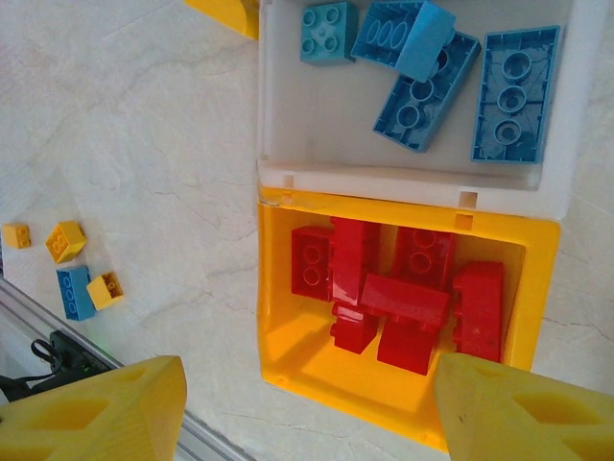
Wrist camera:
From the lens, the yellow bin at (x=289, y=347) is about 24.4 centimetres away.
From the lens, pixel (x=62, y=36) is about 40.7 centimetres away.
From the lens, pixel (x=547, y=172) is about 14.5 centimetres away.
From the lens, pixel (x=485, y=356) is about 20.6 centimetres away.
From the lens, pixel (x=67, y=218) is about 46.7 centimetres away.
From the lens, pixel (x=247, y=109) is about 30.1 centimetres away.
